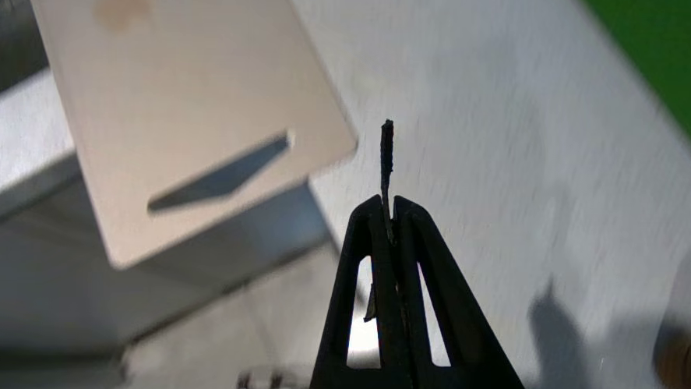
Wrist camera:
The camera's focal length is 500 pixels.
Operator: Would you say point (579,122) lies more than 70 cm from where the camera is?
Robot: No.
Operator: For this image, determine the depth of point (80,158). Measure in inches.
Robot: 18.9
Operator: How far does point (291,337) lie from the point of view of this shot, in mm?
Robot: 1227
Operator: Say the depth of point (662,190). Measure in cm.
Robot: 39.3
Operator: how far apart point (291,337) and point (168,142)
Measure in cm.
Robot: 85.5
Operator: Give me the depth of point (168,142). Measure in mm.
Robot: 474
